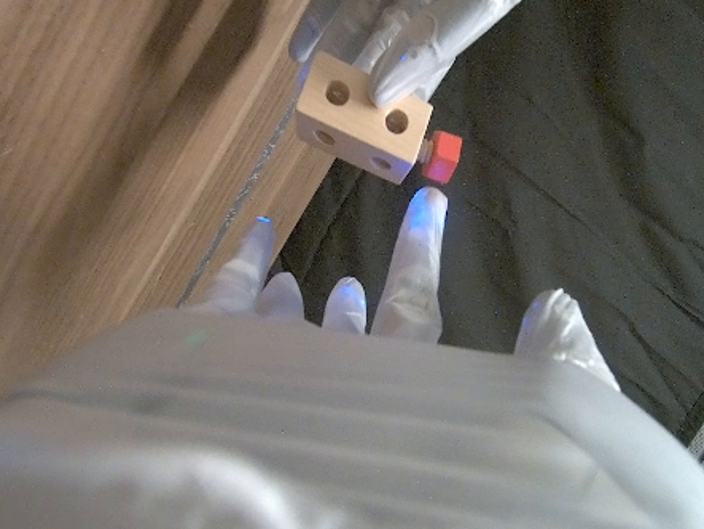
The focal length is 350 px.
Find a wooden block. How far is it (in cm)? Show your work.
Location: (370, 136)
Endpoints: (302, 91), (419, 145)
Apparent size = √((419 − 302)² + (145 − 91)²) = 129 px
Physical size ≈ 5.9 cm
Depth = focal length × physical size ÷ apparent size = 350 × 5.9 ÷ 129 = 16.0 cm
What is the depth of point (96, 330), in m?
0.281
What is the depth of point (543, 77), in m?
0.627
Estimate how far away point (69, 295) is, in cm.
23.4
